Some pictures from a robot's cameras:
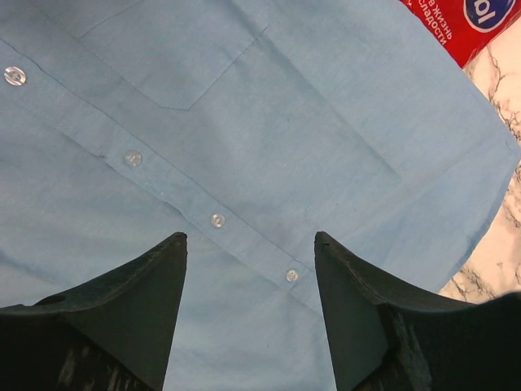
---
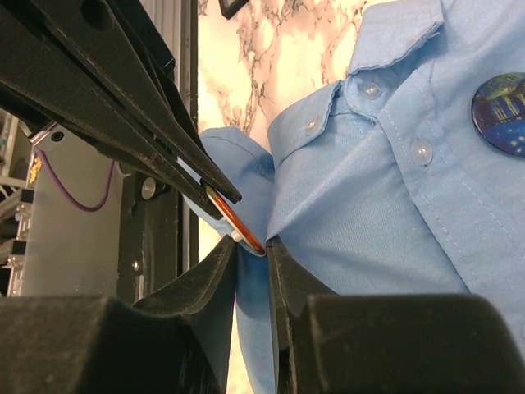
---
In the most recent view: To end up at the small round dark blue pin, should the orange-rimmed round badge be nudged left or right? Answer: Right
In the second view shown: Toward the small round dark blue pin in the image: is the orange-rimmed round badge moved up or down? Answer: Up
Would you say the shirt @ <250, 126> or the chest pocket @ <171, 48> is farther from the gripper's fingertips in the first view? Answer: The chest pocket
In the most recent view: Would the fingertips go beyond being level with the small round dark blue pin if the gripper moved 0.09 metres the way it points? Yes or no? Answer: Yes
